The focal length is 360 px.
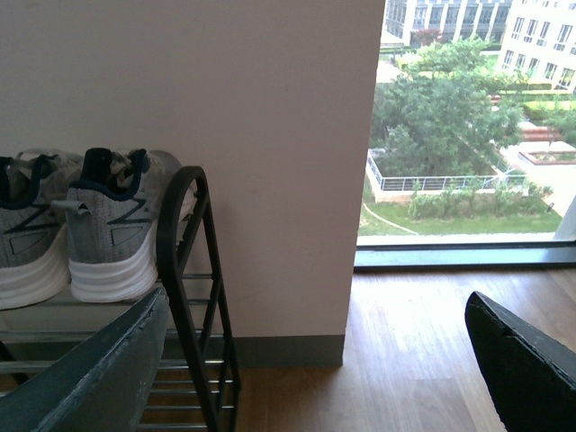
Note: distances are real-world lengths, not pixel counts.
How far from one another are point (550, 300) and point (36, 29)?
1276 mm

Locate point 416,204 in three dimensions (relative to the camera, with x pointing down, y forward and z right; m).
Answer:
(-0.046, 1.053, 0.376)

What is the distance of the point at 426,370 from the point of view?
82.5cm

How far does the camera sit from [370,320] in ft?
3.12

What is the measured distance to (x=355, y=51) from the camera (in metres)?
0.43

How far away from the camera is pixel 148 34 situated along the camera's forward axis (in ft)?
1.35

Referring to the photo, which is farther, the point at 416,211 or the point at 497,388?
the point at 416,211

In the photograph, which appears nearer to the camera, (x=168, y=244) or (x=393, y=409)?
(x=168, y=244)

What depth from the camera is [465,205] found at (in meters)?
1.06

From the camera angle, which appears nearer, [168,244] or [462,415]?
[168,244]

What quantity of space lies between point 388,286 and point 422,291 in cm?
9.8

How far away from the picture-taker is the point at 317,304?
2.250ft

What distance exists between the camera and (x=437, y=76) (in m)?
0.83

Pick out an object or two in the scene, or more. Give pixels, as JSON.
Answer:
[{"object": "big window", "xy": [468, 126]}]

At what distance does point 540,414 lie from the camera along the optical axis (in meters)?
0.07

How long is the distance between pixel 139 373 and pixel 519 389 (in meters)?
0.09

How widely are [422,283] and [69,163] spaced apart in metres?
0.97

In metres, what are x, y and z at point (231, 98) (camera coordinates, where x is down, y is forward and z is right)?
(-0.155, 0.454, -0.072)
